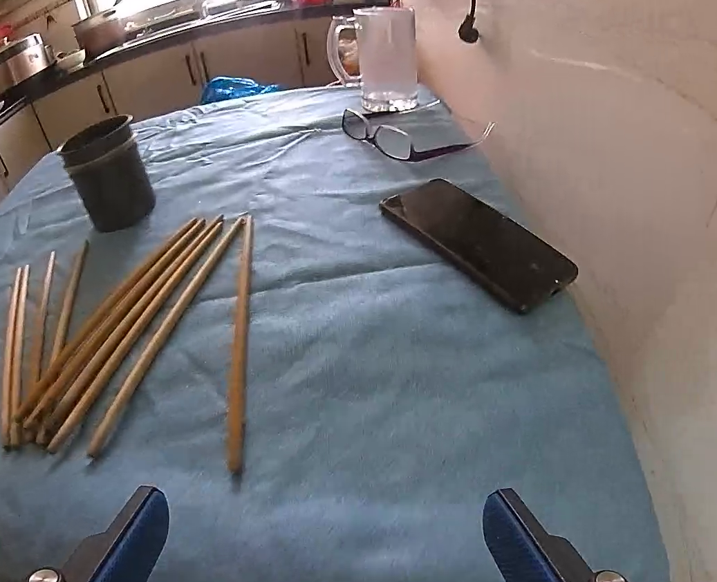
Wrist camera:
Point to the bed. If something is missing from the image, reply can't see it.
can't see it

In the actual world, pixel [382, 155] is how far from the black phone seen at [479, 244] (cm)? Tell me briefly. If something is missing from the image, reply can't see it.
Around 18 centimeters.

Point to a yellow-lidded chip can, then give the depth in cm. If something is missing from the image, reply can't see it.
can't see it

